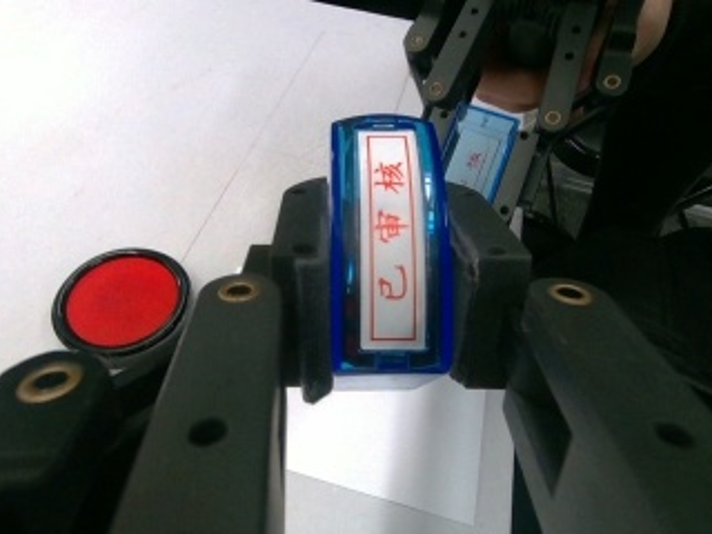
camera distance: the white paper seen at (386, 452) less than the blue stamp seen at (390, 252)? No
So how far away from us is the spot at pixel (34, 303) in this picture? 10.0 inches
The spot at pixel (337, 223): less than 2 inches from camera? No
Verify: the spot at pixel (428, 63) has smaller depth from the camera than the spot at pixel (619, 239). Yes
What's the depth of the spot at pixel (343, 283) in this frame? 3.8 inches
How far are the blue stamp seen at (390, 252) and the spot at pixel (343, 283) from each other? 0.4 inches
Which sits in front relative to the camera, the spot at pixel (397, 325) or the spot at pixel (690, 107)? The spot at pixel (397, 325)
